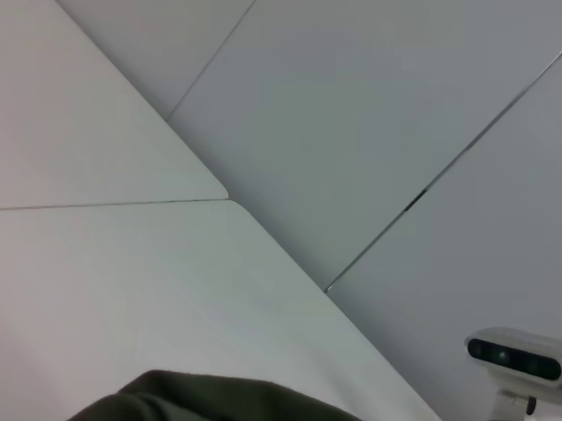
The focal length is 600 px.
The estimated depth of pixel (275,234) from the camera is 97.1 centimeters.
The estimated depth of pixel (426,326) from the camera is 89.4 centimeters.
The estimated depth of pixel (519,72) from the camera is 81.4 centimeters.
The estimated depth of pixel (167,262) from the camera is 65.5 centimeters.
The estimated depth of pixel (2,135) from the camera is 62.8 centimeters.
